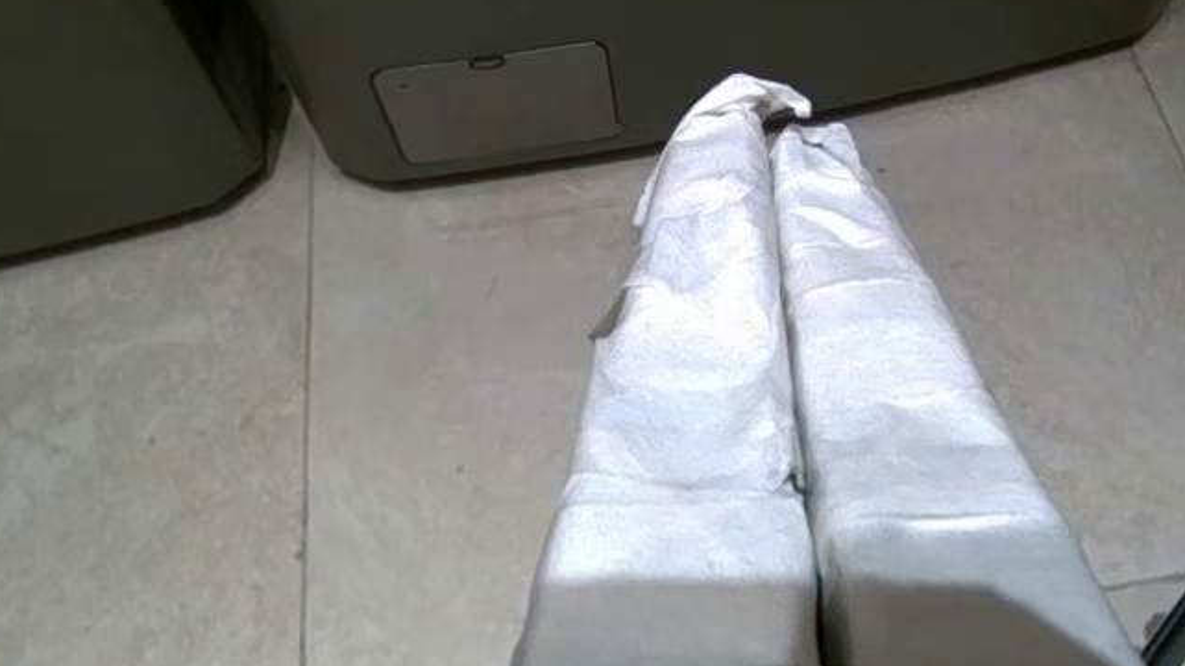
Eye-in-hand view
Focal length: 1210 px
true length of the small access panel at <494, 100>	6.3 in
